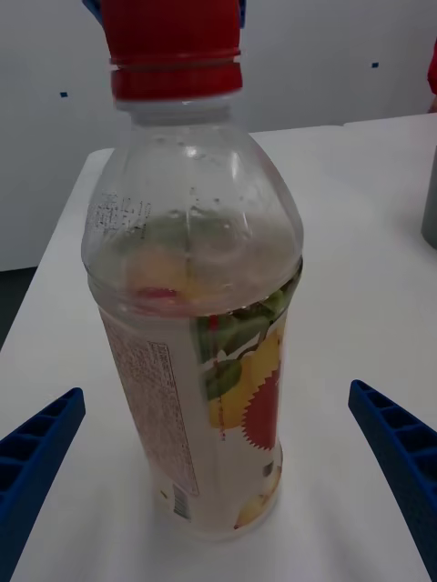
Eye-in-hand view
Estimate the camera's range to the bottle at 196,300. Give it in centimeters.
8.8 centimetres
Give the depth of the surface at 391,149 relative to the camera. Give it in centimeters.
66.8 centimetres
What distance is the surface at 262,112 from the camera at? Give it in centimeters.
136.6 centimetres
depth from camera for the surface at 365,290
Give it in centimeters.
32.8 centimetres
